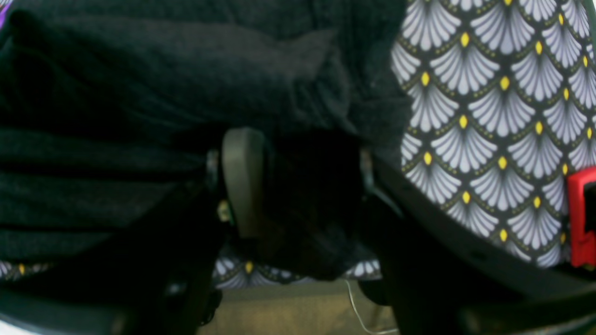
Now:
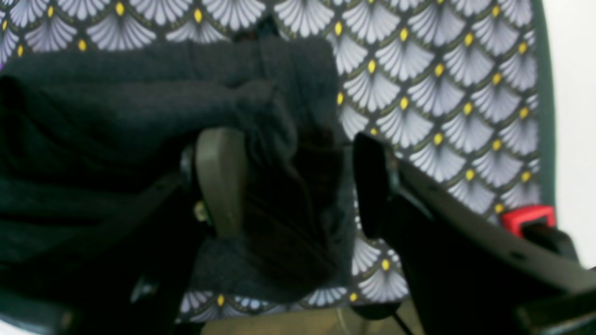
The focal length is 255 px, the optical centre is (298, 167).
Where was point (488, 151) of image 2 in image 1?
[558, 101]
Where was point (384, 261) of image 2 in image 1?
hidden
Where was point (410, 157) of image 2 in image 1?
[469, 106]
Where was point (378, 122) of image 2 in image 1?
[432, 63]
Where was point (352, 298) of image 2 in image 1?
hidden
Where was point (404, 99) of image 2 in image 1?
[465, 35]
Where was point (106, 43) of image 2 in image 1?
out of view
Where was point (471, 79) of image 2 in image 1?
[545, 12]
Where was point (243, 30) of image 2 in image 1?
out of view
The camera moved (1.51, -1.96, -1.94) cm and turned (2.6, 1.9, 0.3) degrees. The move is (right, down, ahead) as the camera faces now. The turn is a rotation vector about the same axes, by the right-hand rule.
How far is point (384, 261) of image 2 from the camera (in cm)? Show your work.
Same point in image 1: hidden, so can't triangulate
Depth by eye ≈ 15.4 cm
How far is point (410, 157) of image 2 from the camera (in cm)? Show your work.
Same point in image 1: (469, 106)
Lens distortion: small
With the camera's turn undone = (469, 106) rotated by (-2.6, -1.9, -0.3) degrees = (455, 118)
Shift in x = 455 - 410 = 45 px
Pixels from centre = 455 - 298 = 157 px
Depth = (focal length · move right - pixels from centre · move ahead) / shift = (255 · 1.51 - 157 · (-1.94)) / 45 = (385.05 - (-304.58)) / 45 = 689.63 / 45 = 15.3 cm
